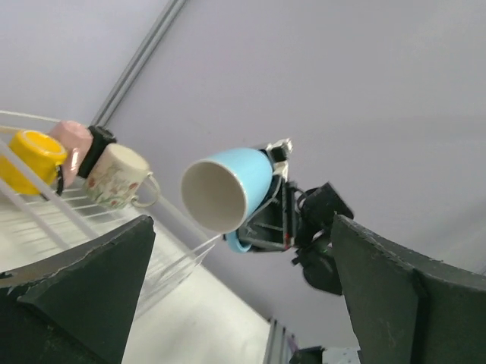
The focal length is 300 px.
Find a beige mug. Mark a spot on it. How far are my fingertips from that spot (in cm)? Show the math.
Where the fingertips would meet: at (243, 221), depth ≈ 14.9 cm
Beige mug: at (114, 181), depth ≈ 61.4 cm
Forward = object depth − fingertip depth = 61.4 − 14.9 = 46.5 cm
Right of the fingertips ≈ -26.7 cm
Down from the fingertips ≈ -2.5 cm
Total distance = √(forward² + right² + down²) = √(46.5² + (-26.7)² + (-2.5)²) = 53.7 cm
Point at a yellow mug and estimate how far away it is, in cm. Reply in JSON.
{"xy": [41, 152], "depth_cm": 48.8}
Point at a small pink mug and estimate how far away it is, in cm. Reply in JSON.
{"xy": [74, 136], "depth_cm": 57.2}
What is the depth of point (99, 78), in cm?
74.4
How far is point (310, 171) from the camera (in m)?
0.737
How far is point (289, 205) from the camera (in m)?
0.400
